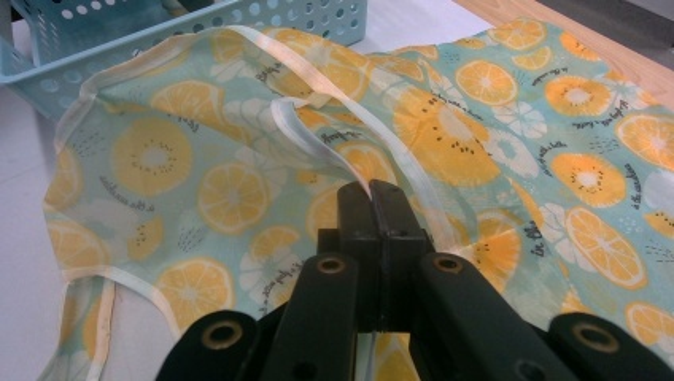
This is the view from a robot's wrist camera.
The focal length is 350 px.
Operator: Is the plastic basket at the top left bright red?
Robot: No, the plastic basket is light blue.
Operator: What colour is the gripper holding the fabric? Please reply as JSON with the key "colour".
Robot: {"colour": "black"}
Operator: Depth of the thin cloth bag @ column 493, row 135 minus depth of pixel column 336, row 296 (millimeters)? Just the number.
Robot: 194
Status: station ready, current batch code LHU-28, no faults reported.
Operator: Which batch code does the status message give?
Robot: The batch code is LHU-28.
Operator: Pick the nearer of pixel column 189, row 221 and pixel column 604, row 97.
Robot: pixel column 189, row 221
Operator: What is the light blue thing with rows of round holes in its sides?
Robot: A plastic basket
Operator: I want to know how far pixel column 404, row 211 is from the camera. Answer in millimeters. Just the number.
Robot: 94
